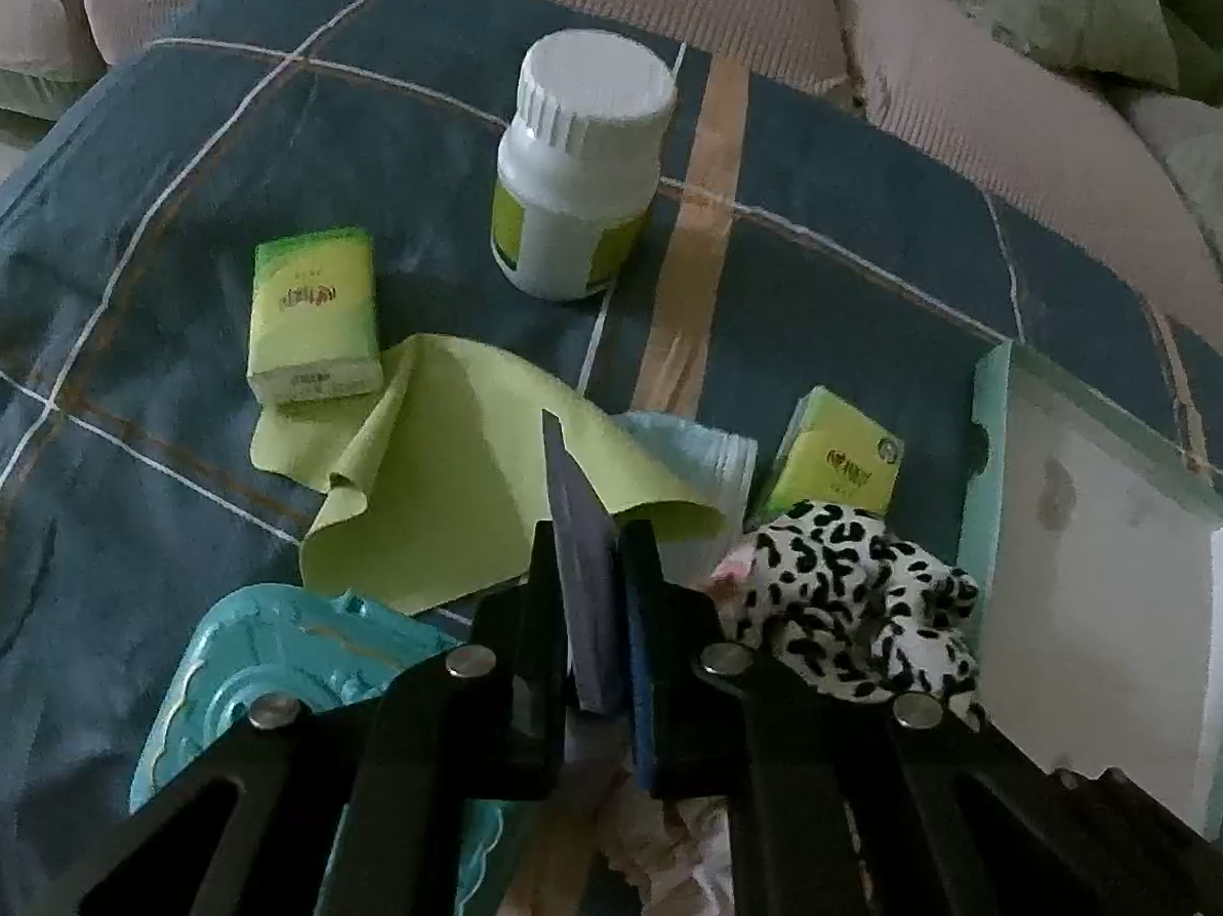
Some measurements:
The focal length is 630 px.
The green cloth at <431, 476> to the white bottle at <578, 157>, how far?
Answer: around 0.112 metres
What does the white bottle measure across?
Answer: around 0.054 metres
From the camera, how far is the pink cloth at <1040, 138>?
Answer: around 0.442 metres
